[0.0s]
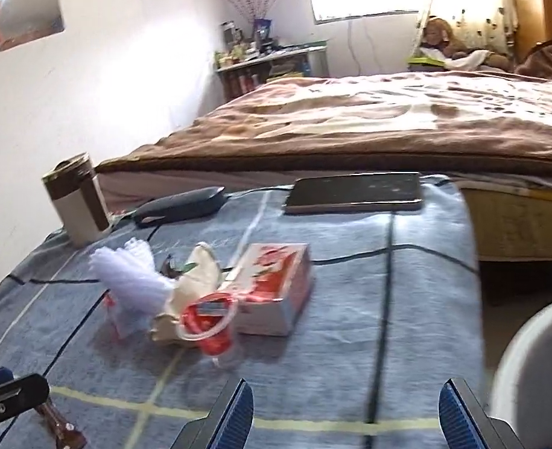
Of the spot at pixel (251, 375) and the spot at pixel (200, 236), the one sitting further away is the spot at pixel (200, 236).
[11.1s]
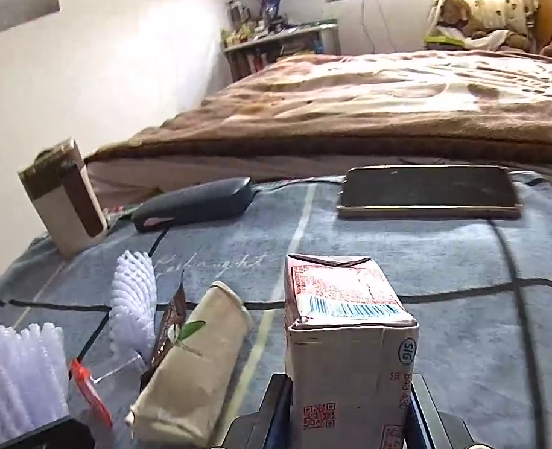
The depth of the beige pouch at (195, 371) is 167 millimetres.
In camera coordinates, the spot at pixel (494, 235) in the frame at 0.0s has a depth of 662 millimetres.
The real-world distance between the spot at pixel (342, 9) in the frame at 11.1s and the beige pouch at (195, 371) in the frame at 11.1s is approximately 2848 millimetres.
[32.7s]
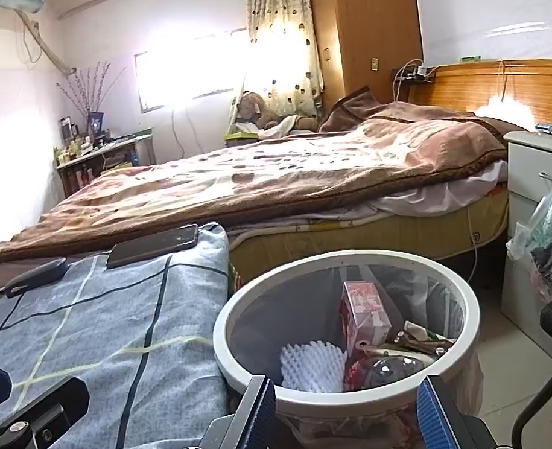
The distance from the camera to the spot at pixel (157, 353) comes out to 311 millimetres.
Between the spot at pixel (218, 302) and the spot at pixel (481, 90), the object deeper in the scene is the spot at pixel (481, 90).
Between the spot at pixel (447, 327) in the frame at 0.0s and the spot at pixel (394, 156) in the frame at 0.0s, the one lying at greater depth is the spot at pixel (394, 156) in the frame at 0.0s.
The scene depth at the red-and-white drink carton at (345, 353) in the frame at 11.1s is 87 millimetres.
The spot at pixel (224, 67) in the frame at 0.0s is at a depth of 2569 millimetres.
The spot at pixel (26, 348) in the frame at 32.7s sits 376 millimetres from the camera.
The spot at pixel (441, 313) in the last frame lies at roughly 347 millimetres from the camera.
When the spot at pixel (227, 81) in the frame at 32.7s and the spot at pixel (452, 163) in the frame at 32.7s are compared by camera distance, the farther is the spot at pixel (227, 81) in the frame at 32.7s.
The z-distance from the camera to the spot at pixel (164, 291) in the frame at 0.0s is 266 millimetres.
